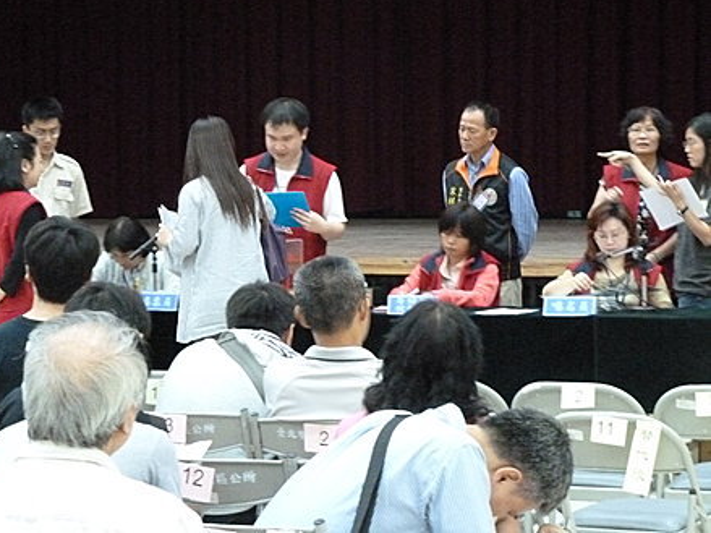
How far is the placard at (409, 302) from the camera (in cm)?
1195.0
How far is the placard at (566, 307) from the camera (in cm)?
1188.0
